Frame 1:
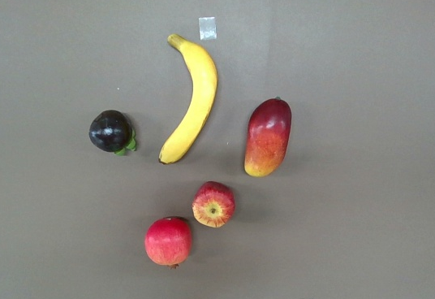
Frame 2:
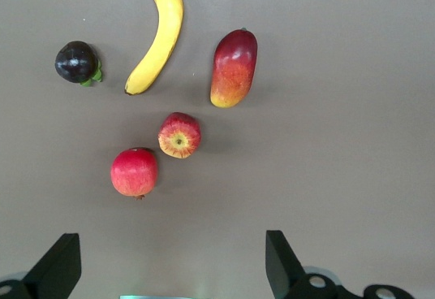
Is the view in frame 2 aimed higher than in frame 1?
No.
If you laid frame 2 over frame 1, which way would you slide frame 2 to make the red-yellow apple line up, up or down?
Down.
